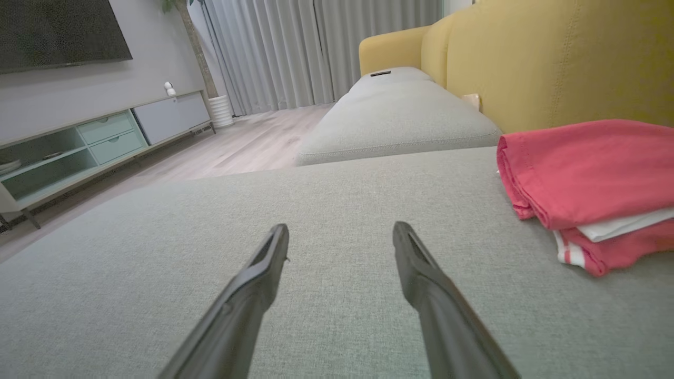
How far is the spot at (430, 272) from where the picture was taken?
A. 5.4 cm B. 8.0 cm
B
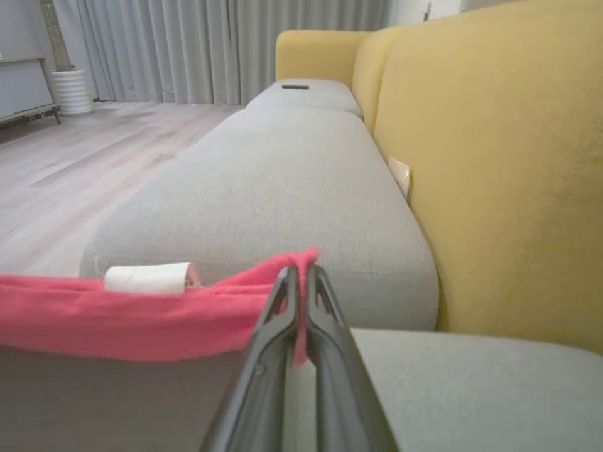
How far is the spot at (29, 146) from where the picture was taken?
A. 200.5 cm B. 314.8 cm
A
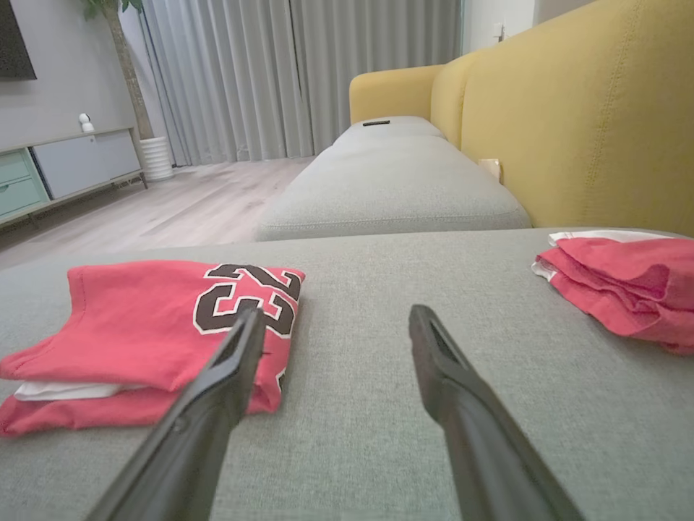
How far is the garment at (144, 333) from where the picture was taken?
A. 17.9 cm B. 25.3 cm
B
